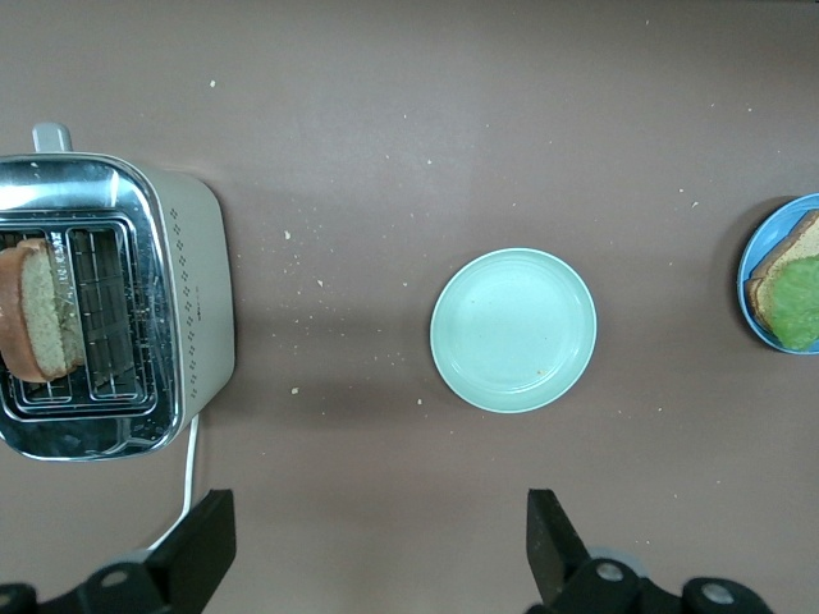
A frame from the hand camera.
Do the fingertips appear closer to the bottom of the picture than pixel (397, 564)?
No.

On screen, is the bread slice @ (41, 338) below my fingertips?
No.

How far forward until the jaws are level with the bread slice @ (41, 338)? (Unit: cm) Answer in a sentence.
For the fingertips to be even with the bread slice @ (41, 338), the arm must advance 19.2 centimeters.

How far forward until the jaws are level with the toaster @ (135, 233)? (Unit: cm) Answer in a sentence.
For the fingertips to be even with the toaster @ (135, 233), the arm must advance 22.5 centimeters.

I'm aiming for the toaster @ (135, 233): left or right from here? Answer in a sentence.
For alignment with the toaster @ (135, 233), the direction of travel is left.

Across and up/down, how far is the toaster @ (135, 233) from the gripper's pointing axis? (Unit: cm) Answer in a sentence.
Aligning the claw with the toaster @ (135, 233) in the gripper frame takes 20.5 centimeters left and 10.4 centimeters up.

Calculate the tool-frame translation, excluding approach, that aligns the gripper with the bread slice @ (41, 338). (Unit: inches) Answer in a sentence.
Aligning the claw with the bread slice @ (41, 338) in the gripper frame takes 10.2 inches left and 1.1 inches up.

